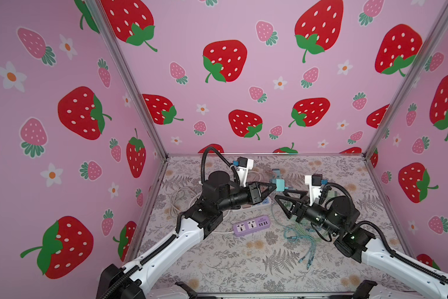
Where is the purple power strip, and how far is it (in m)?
(248, 227), 0.926 m
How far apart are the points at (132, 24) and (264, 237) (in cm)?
96.4
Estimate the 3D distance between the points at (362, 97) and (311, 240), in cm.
70.8
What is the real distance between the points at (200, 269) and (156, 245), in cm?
43.1
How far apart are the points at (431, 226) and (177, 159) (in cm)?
122.6
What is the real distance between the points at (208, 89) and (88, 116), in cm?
46.8
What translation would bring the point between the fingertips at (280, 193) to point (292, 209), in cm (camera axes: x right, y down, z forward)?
2.9, 4.2, -6.2
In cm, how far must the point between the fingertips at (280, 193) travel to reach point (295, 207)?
9.2
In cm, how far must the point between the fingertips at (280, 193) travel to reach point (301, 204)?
10.4
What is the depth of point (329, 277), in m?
0.823
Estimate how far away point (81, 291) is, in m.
0.425
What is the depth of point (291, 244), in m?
0.907
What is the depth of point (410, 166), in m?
0.945
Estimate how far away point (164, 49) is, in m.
0.849
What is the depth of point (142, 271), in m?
0.427
